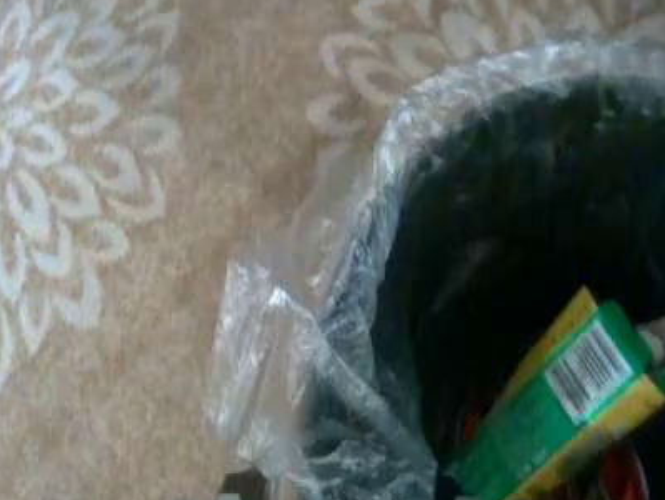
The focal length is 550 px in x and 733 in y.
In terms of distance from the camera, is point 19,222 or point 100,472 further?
point 19,222

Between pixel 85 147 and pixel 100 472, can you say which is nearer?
pixel 100 472

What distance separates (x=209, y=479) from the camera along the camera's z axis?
46.2cm

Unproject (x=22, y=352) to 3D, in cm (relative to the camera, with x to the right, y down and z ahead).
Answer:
(-30.7, 7.6, 51.7)

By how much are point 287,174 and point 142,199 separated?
0.485ft

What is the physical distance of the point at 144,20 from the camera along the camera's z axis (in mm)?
592

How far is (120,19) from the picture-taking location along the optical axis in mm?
598

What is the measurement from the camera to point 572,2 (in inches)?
21.66

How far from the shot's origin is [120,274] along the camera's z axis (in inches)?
20.68

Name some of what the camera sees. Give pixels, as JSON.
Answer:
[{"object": "clear liner", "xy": [270, 364]}, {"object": "barcode", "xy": [589, 384]}, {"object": "trash bin", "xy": [472, 240]}]

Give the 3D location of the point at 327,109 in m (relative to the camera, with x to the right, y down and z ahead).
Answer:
(-0.006, -0.103, 0.543)

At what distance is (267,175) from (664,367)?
0.353 m

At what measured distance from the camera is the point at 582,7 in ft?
1.797

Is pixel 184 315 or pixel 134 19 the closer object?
pixel 184 315

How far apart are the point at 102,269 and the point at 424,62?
0.352 m

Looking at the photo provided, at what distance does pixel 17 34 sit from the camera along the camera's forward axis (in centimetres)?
62.1

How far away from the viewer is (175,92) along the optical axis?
0.565m

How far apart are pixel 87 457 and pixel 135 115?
0.262m
